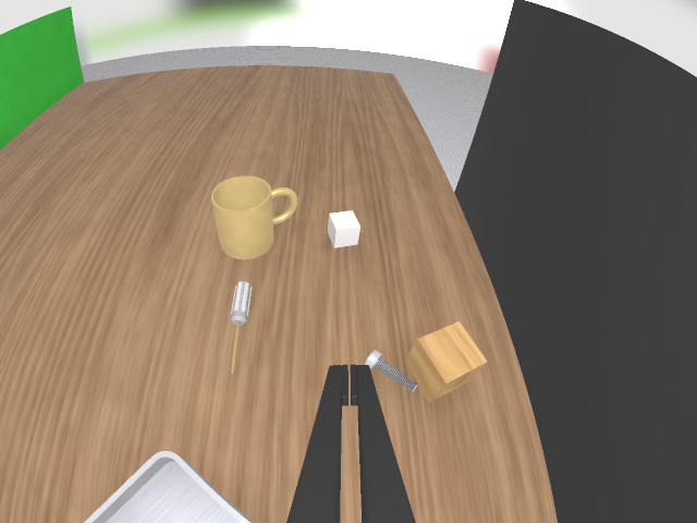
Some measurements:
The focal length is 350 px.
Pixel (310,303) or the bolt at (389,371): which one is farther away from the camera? I think pixel (310,303).
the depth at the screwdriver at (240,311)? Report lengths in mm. That's 350 mm.
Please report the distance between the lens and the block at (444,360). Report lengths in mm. Roughly 299 mm from the viewpoint.
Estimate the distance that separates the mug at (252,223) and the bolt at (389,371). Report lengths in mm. Around 219 mm.
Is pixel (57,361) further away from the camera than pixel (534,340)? Nope.
